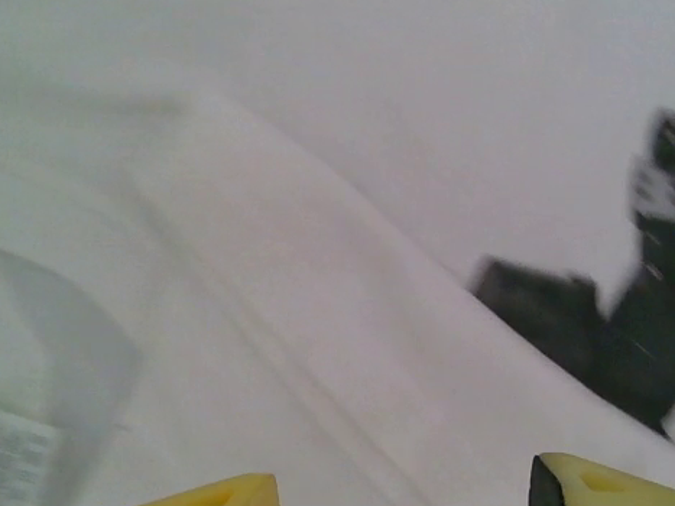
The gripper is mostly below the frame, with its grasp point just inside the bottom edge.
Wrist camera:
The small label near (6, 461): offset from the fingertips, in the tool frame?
left 12.0 centimeters, down 5.3 centimeters and forward 5.8 centimeters
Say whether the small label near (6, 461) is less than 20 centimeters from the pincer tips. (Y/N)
Y
